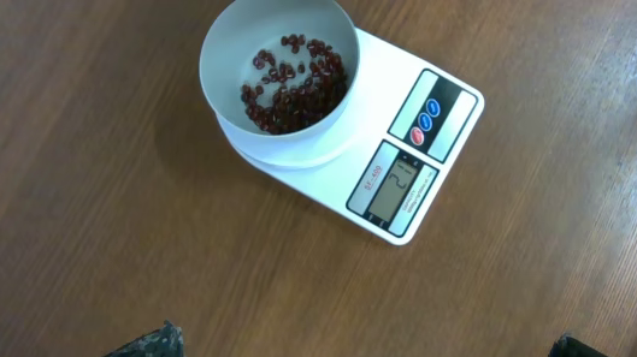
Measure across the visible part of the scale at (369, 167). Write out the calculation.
True size ≈ 15.3 cm
Edges: (305, 194), (388, 44)
Apparent size = sqrt((388 - 305)^2 + (194 - 44)^2) = 171 px
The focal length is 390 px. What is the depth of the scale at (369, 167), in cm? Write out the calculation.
Distance from the camera = focal length * true size / apparent size = 390 * 15.3 / 171 = 34.9 cm
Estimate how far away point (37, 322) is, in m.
0.362
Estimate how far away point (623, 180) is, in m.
0.337
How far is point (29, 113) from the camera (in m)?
0.393
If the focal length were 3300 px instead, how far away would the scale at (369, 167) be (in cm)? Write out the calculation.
Distance from the camera = focal length * true size / apparent size = 3300 * 15.3 / 171 = 295.3 cm
